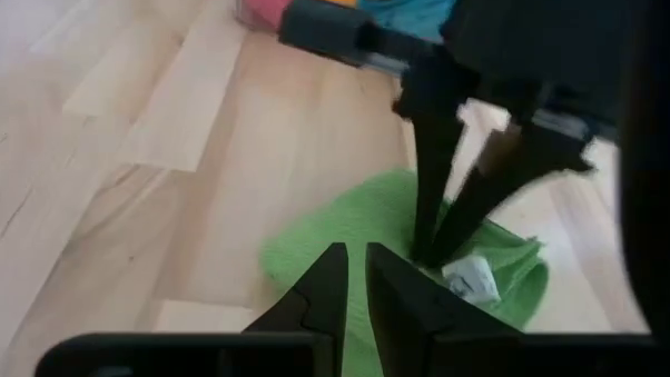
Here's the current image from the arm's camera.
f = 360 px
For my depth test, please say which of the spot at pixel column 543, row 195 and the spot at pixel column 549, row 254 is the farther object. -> It would be the spot at pixel column 543, row 195.
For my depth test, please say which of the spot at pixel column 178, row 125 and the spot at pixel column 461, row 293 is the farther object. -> It would be the spot at pixel column 178, row 125.
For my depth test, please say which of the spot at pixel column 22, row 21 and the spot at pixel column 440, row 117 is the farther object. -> It would be the spot at pixel column 22, row 21.
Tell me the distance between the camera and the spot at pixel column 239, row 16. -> 33.6 centimetres, roughly.
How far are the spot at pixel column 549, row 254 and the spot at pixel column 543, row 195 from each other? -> About 5.7 centimetres.
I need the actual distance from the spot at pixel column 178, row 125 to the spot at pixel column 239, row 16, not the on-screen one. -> I get 15.7 centimetres.
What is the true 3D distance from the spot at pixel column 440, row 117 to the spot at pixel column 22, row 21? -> About 32.0 centimetres apart.
